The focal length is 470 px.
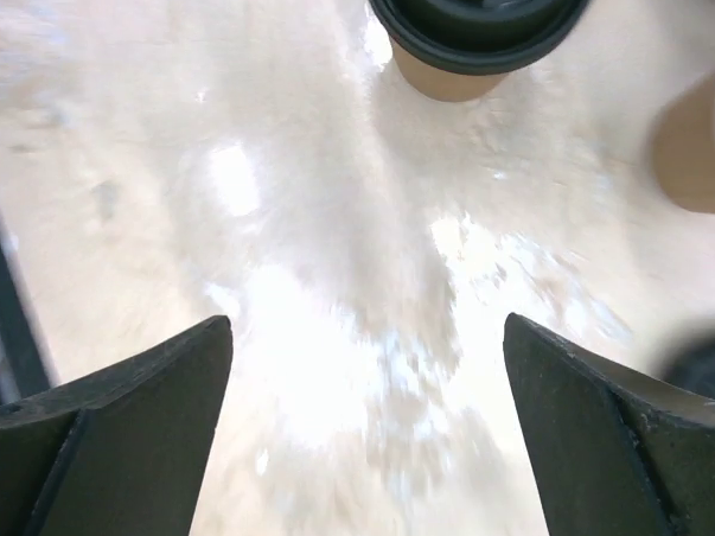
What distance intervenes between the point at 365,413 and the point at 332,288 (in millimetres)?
76

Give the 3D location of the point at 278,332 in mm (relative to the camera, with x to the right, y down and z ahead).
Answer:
(-47, 38, 276)

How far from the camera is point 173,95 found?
0.274 m

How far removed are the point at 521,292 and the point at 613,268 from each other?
0.054m

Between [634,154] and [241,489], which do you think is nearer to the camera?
[634,154]

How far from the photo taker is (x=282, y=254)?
0.274 meters

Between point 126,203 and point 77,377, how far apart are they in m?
0.112

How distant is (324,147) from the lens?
0.269 metres

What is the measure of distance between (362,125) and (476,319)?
0.423 feet

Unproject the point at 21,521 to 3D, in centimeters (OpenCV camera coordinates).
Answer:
(-4.6, 3.4, 6.4)

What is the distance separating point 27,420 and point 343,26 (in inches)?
10.07

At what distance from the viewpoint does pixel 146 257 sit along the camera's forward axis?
28.1 centimetres

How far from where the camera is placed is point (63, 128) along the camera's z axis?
0.922 ft

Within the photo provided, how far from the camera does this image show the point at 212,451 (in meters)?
0.284

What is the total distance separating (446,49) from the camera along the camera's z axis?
0.168 metres

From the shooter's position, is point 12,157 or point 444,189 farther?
point 12,157

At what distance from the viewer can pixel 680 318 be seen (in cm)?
25.6

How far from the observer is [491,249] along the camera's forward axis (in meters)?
0.263

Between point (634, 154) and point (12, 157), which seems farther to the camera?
point (12, 157)

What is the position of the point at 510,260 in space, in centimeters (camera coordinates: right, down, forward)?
(8.7, -0.4, 26.3)

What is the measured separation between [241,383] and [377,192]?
0.139 meters
